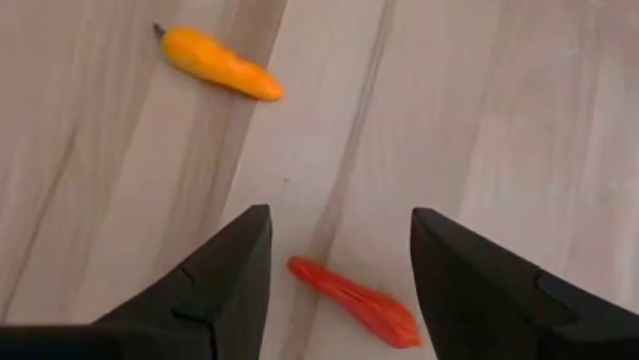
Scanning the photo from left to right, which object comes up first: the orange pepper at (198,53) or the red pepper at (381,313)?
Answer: the orange pepper
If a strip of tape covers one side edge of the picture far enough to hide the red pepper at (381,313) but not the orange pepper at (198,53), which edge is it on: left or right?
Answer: right
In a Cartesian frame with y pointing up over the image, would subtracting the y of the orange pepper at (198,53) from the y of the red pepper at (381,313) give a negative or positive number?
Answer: negative
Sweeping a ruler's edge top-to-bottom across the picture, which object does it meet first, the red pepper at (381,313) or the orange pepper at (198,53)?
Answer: the orange pepper
